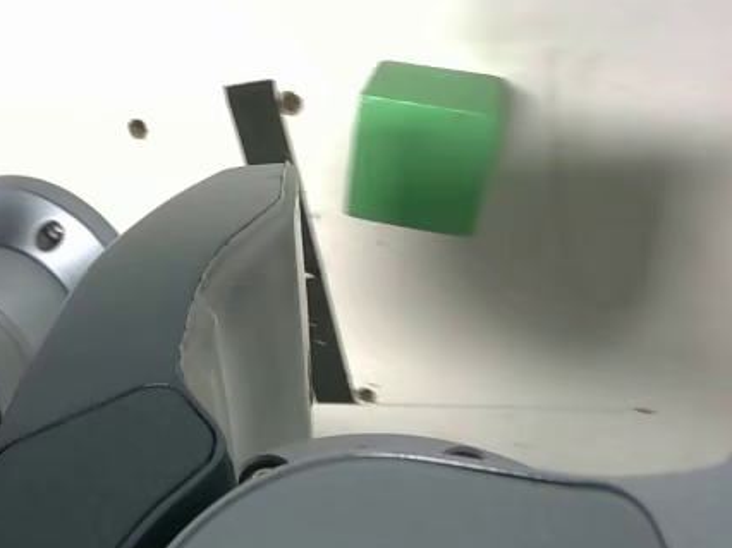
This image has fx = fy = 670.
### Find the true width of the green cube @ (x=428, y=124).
About 4.0 centimetres

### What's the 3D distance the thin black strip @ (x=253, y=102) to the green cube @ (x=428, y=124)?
About 7.8 centimetres

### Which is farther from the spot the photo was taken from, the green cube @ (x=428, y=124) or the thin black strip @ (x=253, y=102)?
The thin black strip

